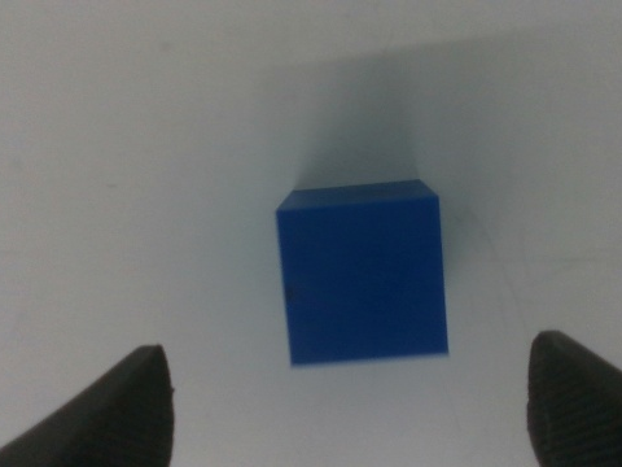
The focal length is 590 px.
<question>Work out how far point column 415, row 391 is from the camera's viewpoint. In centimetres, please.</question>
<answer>23</answer>
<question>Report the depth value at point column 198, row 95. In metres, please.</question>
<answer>0.21</answer>
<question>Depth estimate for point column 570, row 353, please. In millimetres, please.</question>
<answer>102</answer>
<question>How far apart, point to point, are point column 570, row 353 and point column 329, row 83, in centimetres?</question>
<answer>14</answer>
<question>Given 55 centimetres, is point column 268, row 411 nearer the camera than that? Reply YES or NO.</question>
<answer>YES.</answer>
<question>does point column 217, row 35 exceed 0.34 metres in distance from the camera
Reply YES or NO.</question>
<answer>NO.</answer>
